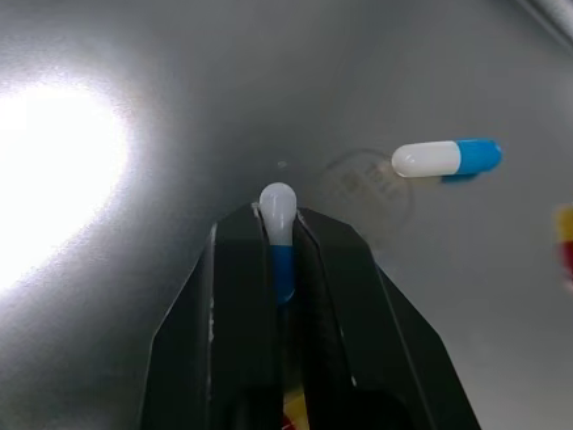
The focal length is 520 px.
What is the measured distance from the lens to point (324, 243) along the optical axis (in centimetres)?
8.2

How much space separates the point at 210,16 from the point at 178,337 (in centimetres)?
8.0

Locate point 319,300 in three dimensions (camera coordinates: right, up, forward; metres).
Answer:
(0.004, -0.012, 0.074)

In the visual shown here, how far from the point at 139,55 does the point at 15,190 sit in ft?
0.13

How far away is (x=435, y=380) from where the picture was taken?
65 mm

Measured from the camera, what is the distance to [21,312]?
9.2cm

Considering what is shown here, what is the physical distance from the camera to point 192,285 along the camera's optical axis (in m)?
0.08

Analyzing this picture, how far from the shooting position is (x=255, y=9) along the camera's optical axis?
119 mm

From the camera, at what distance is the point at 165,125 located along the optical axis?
10.7 centimetres

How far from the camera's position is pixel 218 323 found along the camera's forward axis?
0.208 feet

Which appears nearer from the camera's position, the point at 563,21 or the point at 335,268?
the point at 335,268

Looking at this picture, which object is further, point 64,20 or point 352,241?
point 64,20

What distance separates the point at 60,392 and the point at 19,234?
3.1 centimetres

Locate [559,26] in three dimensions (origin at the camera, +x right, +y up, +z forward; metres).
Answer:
(0.071, 0.050, 0.138)

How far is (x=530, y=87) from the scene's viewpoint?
13.2cm

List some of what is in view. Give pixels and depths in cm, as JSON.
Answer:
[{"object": "gripped blue-white capsule", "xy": [274, 211], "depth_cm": 10.1}]

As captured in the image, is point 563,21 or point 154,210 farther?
point 563,21
